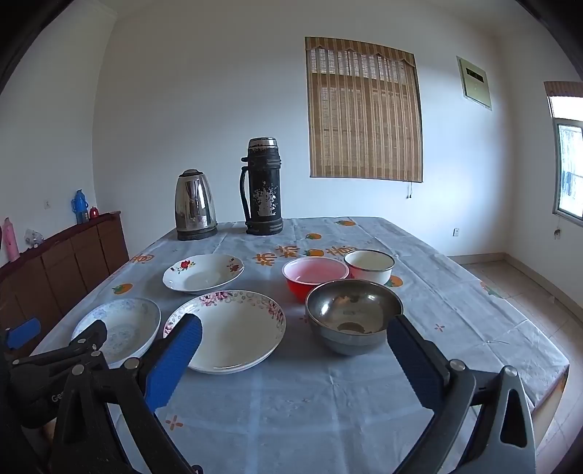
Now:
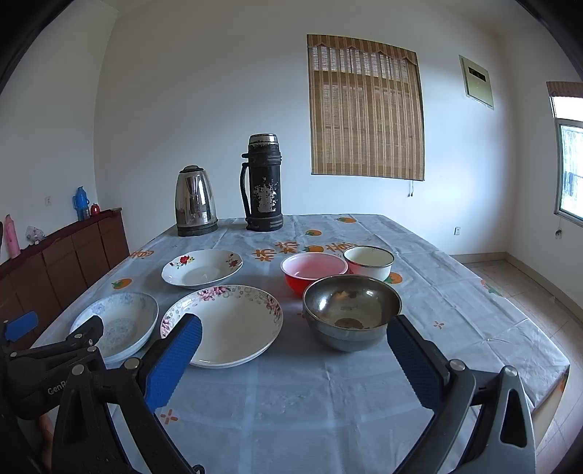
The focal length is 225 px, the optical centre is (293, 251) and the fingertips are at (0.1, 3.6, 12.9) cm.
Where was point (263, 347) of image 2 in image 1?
[267, 353]
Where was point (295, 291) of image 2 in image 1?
[297, 296]
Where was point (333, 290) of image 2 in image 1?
[335, 294]
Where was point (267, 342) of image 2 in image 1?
[271, 348]
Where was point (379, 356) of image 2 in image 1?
[382, 359]
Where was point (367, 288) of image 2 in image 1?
[369, 292]
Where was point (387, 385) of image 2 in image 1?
[391, 388]
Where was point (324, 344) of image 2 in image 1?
[327, 348]
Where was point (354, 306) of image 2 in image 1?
[356, 311]
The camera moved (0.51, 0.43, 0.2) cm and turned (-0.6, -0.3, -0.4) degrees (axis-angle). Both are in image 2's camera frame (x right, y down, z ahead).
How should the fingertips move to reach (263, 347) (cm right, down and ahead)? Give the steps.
Same point in image 1: (267, 353)
Lens distortion: small
Without the rotation = (267, 353) rotated by (0.6, 0.3, 0.4) degrees = (268, 350)
Parallax in x = 268 - 263 = 5 px, too small to triangulate
Estimated depth ≈ 23.5 cm
Right of the camera ≈ -3.4 cm
Down from the camera ≈ 10.9 cm
From the fingertips = (right, down, depth) - fingertips = (-3.4, 10.9, 23.5) - (0.1, 3.6, 12.9) = (-3.5, 7.3, 10.6) cm
Between the fingers? no
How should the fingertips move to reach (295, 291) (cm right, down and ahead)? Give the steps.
Same point in image 1: (297, 296)
Lens distortion: small
Without the rotation = (297, 296) rotated by (0.6, 0.3, 0.4) degrees = (298, 294)
Parallax in x = 298 - 295 = 3 px, too small to triangulate
Estimated depth ≈ 38.6 cm
Right of the camera ≈ 0.3 cm
Down from the camera ≈ 7.1 cm
From the fingertips = (right, down, depth) - fingertips = (0.3, 7.1, 38.6) - (0.1, 3.6, 12.9) = (0.2, 3.5, 25.7) cm
Between the fingers? no
